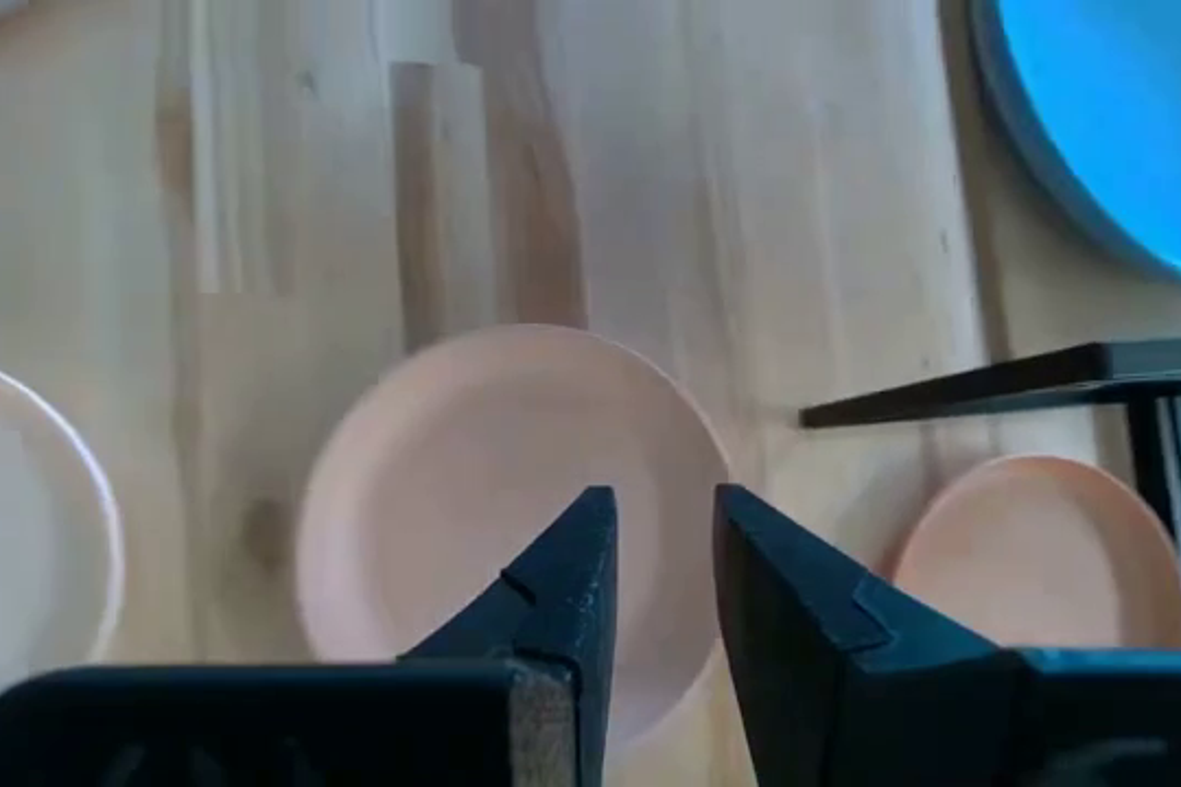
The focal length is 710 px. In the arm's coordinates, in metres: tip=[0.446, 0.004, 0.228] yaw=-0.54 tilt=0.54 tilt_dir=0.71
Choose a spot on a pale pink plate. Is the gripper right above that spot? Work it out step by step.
Pale pink plate: at (1037, 556)
Where the gripper would land: (532, 506)
Error right in the picture ≈ 0.283 m
Error up in the picture ≈ -0.029 m
Picture right, in the arm's axes = (cos(yaw), sin(yaw)) = (cos(-0.54), sin(-0.54)) = (0.858, -0.514)
Picture up, in the arm's axes = (-sin(yaw), cos(yaw)) = (0.514, 0.858)
Move = error right × picture right + error up × picture up = 0.283 × (0.858, -0.514) + (-0.029) × (0.514, 0.858) = (0.228, -0.170) m
Goal = tip + move = (0.446, 0.004) + (0.228, -0.170) = (0.674, -0.166) m
Length of the move = √(0.228² + (-0.170)²) = 0.284 m
Lined up (within 0.02 m)? 0.284 ≥ 0.02, so no
